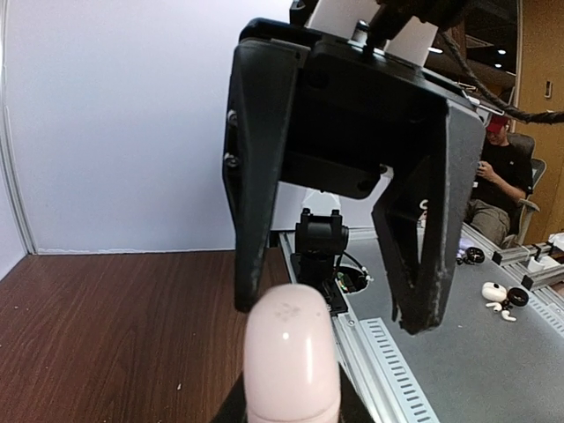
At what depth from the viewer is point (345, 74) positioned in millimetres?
95

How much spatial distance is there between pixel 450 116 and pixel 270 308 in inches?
3.40

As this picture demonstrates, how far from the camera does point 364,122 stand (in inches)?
4.54

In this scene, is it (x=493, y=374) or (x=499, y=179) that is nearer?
(x=493, y=374)

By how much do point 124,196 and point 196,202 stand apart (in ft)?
0.595

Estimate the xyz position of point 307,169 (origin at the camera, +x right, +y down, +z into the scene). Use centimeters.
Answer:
(0.8, -2.3, 13.5)

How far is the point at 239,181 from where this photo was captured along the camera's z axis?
11.7 centimetres

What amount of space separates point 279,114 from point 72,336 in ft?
1.682

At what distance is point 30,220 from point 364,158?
35.03 inches

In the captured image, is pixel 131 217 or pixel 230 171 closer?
pixel 230 171

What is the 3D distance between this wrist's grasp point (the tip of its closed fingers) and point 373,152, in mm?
98

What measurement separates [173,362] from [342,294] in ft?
1.016

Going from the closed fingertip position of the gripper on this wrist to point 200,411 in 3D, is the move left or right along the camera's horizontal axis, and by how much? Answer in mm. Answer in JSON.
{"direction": "left", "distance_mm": 109}

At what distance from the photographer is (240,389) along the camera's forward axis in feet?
0.244

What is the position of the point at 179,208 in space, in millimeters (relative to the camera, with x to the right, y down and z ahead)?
(-258, -29, 660)

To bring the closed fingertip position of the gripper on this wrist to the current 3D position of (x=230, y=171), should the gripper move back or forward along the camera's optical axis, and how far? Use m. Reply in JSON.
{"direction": "forward", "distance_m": 0.026}

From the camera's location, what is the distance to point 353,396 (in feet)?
0.232

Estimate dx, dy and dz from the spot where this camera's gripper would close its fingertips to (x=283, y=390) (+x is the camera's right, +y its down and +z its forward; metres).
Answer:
(-0.002, -0.019, -0.040)

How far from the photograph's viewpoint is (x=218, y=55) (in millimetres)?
549

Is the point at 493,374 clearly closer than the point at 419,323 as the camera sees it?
No

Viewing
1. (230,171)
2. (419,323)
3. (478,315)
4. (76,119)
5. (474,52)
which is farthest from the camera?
(474,52)

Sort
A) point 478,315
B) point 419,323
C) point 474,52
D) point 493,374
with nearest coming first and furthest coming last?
point 419,323 → point 493,374 → point 478,315 → point 474,52

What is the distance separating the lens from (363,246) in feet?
2.262

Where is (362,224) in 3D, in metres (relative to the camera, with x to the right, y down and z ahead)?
(0.193, 0.009, 0.768)

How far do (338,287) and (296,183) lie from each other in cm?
42.3

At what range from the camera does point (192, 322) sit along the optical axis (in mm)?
445

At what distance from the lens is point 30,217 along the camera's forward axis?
1.972 ft
